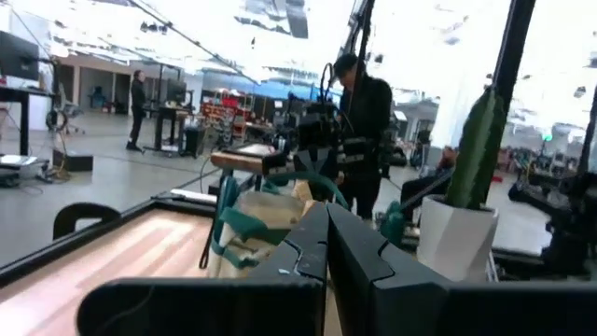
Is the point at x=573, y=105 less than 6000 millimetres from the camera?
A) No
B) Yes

B

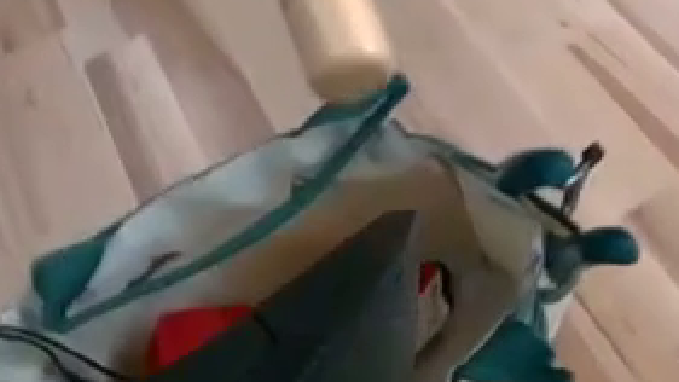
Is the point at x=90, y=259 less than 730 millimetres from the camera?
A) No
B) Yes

B

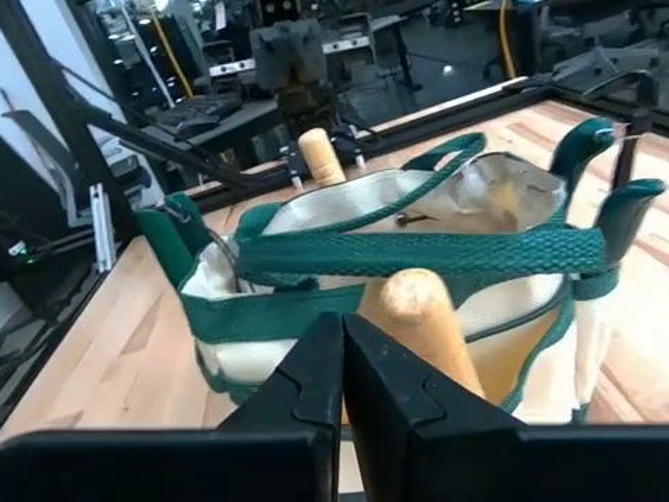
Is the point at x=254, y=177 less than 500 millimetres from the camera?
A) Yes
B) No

B

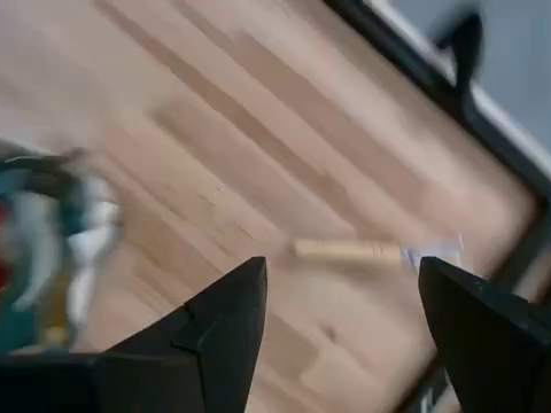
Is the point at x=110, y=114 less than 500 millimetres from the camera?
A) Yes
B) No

A

